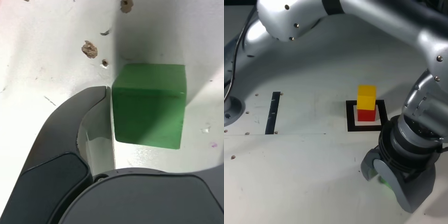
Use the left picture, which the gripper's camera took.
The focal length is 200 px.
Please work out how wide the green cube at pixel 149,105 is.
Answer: about 3.7 centimetres
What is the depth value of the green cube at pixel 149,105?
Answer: about 10.4 centimetres
